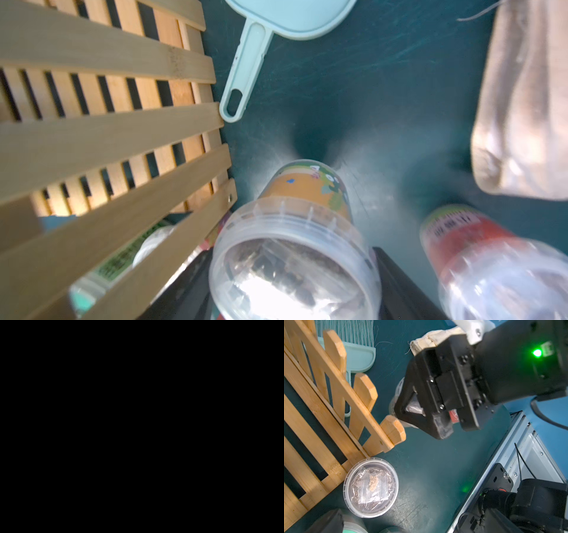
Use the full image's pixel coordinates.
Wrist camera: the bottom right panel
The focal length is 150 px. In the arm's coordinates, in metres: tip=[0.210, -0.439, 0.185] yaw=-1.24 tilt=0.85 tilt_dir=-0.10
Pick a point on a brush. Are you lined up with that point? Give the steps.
Brush: pixel (359, 356)
Spot straight below the gripper: (376, 493)
Error right in the picture ≈ -0.034 m
Error up in the picture ≈ 0.220 m
Picture right, in the arm's axes = (cos(yaw), sin(yaw)) = (cos(-1.24), sin(-1.24)) = (0.325, -0.946)
Picture up, in the arm's axes = (-sin(yaw), cos(yaw)) = (0.946, 0.325)
Move = error right × picture right + error up × picture up = -0.034 × (0.325, -0.946) + 0.220 × (0.946, 0.325) = (0.197, 0.104) m
Goal = tip + move = (0.210, -0.439) + (0.197, 0.104) = (0.407, -0.335) m
Length of the move = √(0.197² + 0.104²) = 0.223 m
Lined up (within 0.02 m)? 0.223 ≥ 0.02, so no
